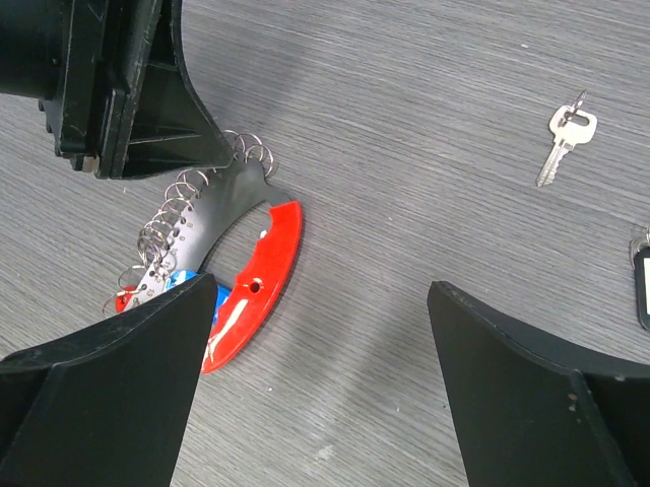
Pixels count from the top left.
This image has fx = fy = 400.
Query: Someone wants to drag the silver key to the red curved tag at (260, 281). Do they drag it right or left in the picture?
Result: Left.
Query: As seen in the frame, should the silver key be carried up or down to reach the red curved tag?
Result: Down.
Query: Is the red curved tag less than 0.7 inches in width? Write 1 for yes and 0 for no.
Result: 0
